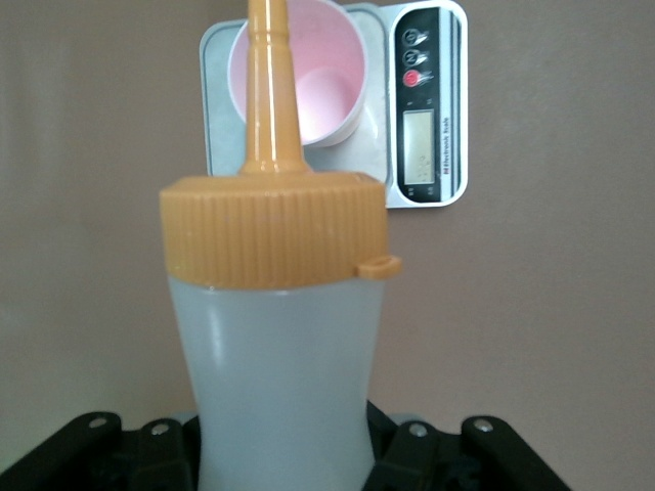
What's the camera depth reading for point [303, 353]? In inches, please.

approximately 3.1 inches

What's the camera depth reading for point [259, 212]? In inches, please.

approximately 2.7 inches

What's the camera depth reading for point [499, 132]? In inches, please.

approximately 12.0 inches

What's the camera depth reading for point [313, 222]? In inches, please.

approximately 2.8 inches

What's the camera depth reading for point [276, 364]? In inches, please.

approximately 3.1 inches

